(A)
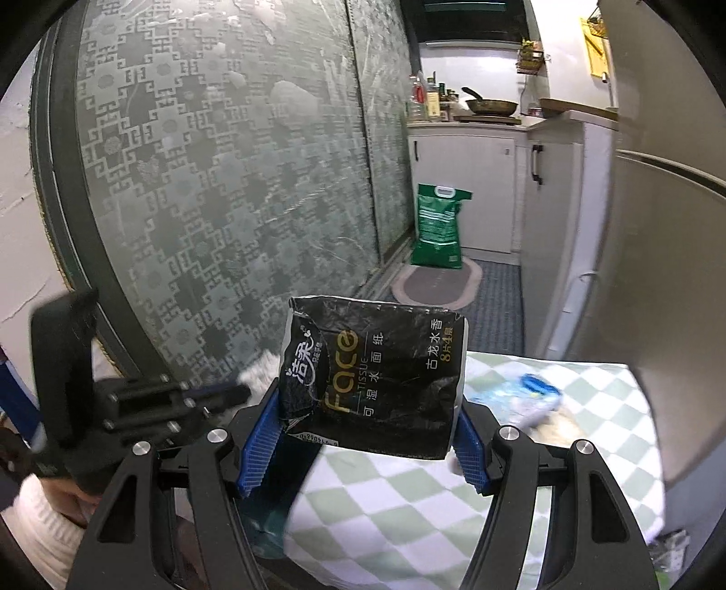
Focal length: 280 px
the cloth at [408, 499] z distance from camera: 16.1 centimeters
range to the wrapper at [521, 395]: 19.7 centimeters
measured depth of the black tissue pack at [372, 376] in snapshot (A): 9.4 centimeters
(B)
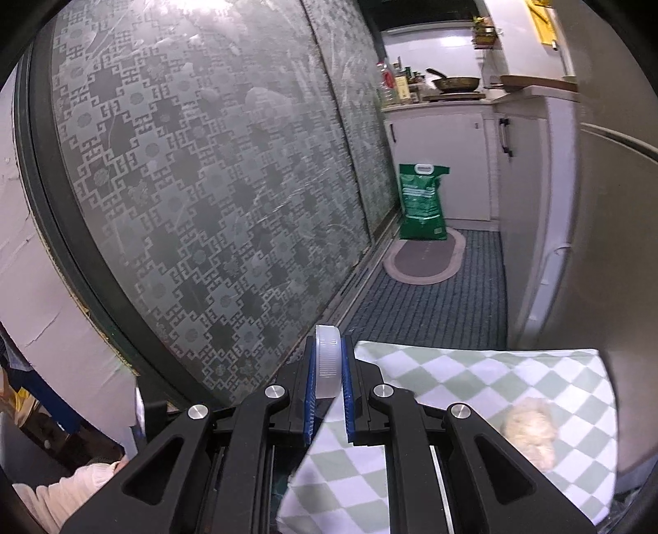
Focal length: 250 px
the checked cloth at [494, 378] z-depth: 19.7 centimeters
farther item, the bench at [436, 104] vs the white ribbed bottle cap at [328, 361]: the bench
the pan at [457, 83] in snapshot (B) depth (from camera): 95.3 centimeters
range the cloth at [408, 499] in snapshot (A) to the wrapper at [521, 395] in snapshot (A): 12.4 centimeters
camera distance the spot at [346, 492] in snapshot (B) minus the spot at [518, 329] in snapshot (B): -36.8 centimeters
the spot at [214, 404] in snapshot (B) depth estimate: 49.3 centimeters
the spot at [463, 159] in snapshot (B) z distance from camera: 106.0 centimeters
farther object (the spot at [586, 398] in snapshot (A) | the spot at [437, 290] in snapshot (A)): the spot at [437, 290] in snapshot (A)
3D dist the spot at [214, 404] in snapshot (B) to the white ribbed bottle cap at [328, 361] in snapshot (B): 53.7 centimeters
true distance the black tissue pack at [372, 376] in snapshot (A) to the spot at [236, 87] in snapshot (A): 60.8 centimeters
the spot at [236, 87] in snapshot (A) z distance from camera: 38.8 centimeters
